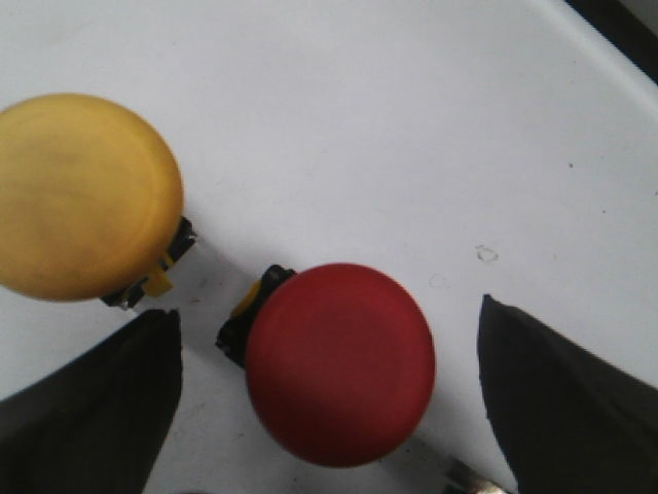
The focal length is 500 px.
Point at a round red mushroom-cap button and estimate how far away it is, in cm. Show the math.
Pixel: (338, 362)
Opposite edges: (252, 404), (418, 308)
Apparent span = √((418 - 252)² + (404 - 308)²) = 192 px
Real span ≈ 3.8 cm
Distance from the camera = focal length · real span / apparent span = 500 · 3.8 / 192 = 9.9 cm
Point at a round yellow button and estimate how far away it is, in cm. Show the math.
Pixel: (85, 196)
Opposite edges: (97, 97), (97, 297)
Apparent span = 297 - 97 = 200 px
Real span ≈ 3.7 cm
Distance from the camera = focal length · real span / apparent span = 500 · 3.7 / 200 = 9.2 cm
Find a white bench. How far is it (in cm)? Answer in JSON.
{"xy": [411, 125], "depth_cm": 19.5}
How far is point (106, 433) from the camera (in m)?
0.079
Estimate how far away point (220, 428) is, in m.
0.160
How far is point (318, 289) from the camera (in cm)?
10.0
